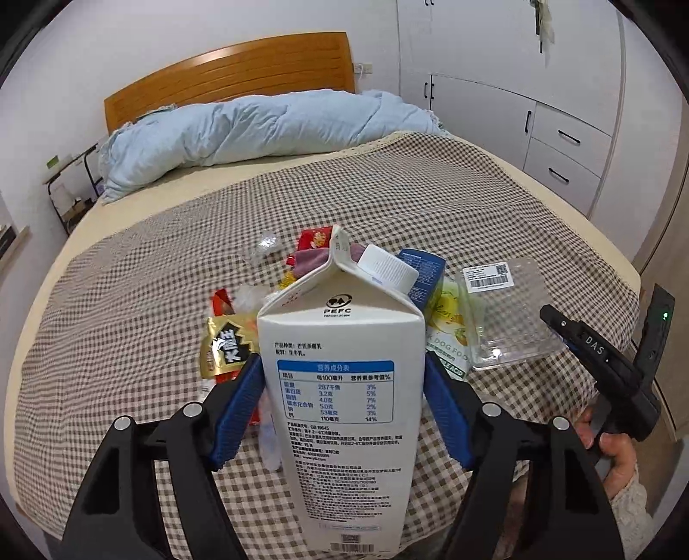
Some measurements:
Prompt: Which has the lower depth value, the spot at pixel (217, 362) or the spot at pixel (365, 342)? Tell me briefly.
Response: the spot at pixel (365, 342)

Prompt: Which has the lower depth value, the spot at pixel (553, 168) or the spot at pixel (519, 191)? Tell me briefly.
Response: the spot at pixel (519, 191)

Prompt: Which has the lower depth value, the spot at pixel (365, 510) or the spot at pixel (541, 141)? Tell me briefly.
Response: the spot at pixel (365, 510)

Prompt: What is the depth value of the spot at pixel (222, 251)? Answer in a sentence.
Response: I'd say 0.451 m.

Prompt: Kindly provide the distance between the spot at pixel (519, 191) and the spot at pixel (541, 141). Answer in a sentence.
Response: I get 0.717 m.

